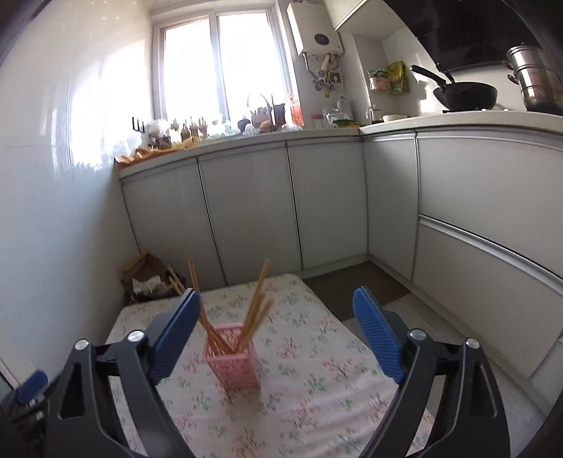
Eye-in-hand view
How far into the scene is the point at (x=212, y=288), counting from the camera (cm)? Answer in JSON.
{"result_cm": 105.1}
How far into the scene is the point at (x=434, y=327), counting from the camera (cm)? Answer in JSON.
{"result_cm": 64.2}
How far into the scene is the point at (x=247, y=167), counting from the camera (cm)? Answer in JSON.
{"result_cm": 91.8}
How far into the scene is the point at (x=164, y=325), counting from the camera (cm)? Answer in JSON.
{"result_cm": 7.8}
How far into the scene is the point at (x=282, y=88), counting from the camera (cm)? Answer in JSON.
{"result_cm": 140.9}
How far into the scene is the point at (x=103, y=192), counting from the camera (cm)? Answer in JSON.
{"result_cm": 66.0}
